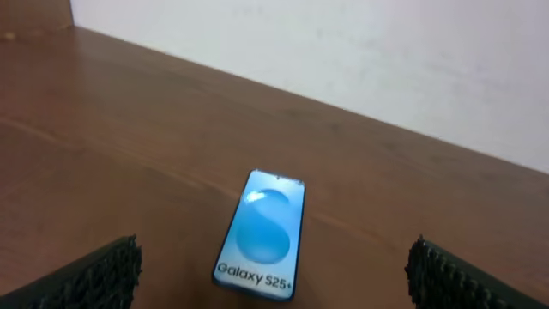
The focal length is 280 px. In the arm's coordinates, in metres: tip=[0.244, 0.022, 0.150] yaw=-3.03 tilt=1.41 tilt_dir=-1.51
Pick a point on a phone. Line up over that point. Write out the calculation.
Phone: at (263, 236)
Spot straight below the gripper: below the picture
Offset right in the picture ≈ 0.027 m
Offset up in the picture ≈ 0.125 m
Picture right, in the arm's axes = (cos(yaw), sin(yaw)) = (cos(-3.03), sin(-3.03)) = (-0.994, -0.111)
Picture up, in the arm's axes = (-sin(yaw), cos(yaw)) = (0.111, -0.994)
Move = offset right * picture right + offset up * picture up = 0.027 * (-0.994, -0.111) + 0.125 * (0.111, -0.994) = (-0.013, -0.127) m
Goal = tip + move = (0.244, 0.022) + (-0.013, -0.127) = (0.231, -0.105) m
Distance to move = sqrt((-0.013)^2 + (-0.127)^2) = 0.128 m
Lined up before moving (within 0.02 m)? 0.128 >= 0.02, so no
